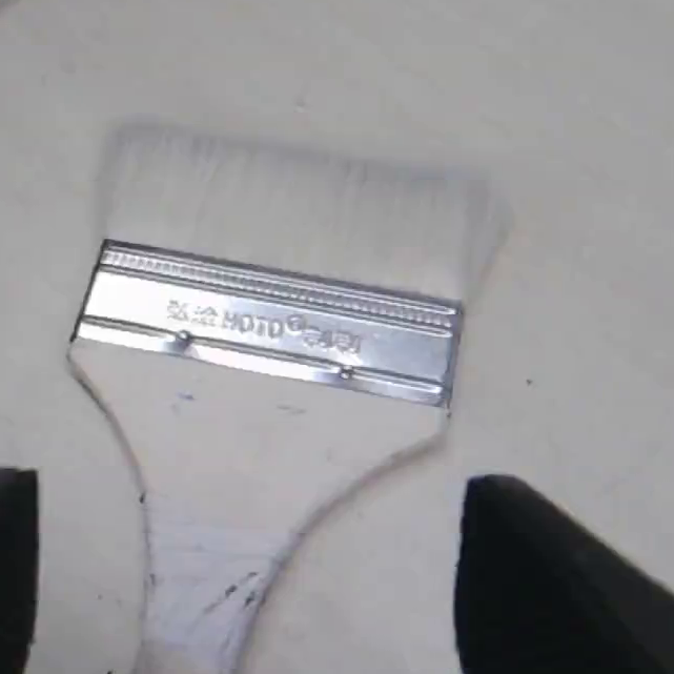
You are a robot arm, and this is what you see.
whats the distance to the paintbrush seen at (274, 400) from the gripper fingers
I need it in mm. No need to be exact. 111 millimetres
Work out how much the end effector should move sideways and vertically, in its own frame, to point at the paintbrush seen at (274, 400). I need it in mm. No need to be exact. right by 7 millimetres, then down by 31 millimetres
